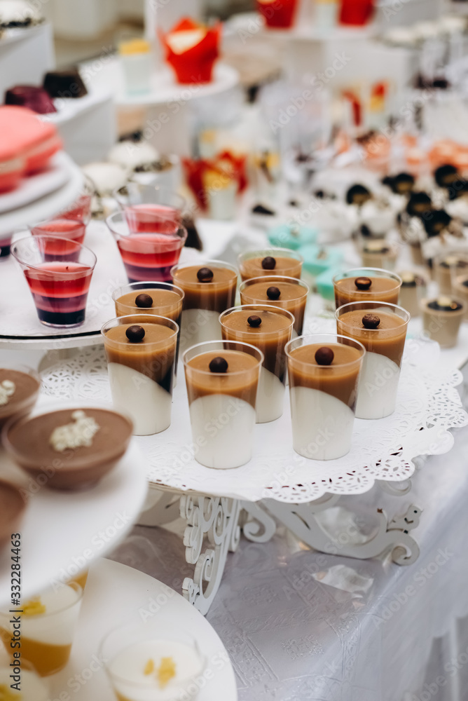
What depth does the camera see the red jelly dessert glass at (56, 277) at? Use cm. 74.1
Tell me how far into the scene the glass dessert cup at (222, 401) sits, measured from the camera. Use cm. 67.8
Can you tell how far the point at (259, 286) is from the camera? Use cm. 80.5
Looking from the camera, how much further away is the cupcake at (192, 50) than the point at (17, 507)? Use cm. 72.5
